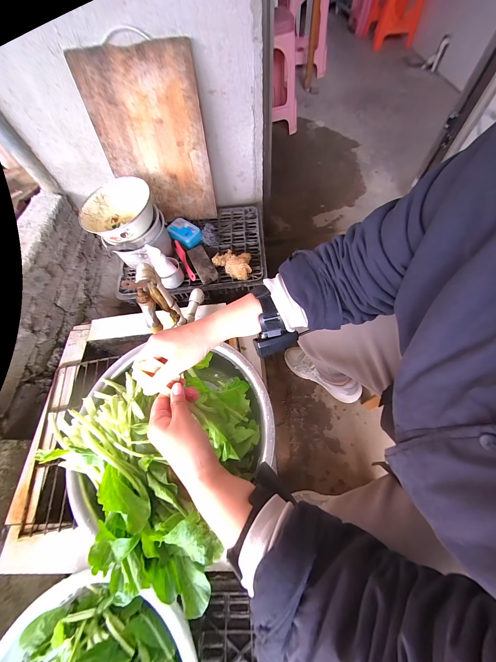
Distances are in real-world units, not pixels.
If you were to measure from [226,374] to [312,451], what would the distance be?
1.409 ft

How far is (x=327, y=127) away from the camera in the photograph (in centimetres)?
185.0

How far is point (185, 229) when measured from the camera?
0.768m

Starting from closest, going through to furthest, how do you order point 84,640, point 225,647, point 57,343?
point 84,640, point 225,647, point 57,343

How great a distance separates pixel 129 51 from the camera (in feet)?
1.766

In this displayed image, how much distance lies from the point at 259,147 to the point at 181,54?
1.109 feet

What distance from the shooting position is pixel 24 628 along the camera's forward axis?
327 mm

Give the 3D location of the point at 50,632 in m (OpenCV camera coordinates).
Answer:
(-0.301, 0.458, 0.347)

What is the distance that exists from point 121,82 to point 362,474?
124.2cm

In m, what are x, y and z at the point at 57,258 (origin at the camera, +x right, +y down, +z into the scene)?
(-0.651, -0.247, 0.780)

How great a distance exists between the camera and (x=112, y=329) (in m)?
0.686

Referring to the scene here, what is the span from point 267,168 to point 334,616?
120.8 centimetres

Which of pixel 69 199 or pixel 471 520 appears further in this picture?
pixel 69 199

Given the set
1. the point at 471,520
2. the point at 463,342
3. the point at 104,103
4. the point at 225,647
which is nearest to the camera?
the point at 471,520

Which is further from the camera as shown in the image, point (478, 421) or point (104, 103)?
point (104, 103)

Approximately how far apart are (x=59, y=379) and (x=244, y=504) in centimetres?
65.5

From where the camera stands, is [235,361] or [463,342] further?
[235,361]

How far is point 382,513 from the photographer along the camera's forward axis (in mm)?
298

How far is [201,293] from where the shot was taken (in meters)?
0.669

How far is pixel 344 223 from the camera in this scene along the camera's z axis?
1184 millimetres

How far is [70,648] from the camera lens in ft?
1.061

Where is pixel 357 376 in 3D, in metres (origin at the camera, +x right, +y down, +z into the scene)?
(0.207, 0.086, 0.430)

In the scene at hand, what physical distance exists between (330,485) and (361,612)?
582 mm
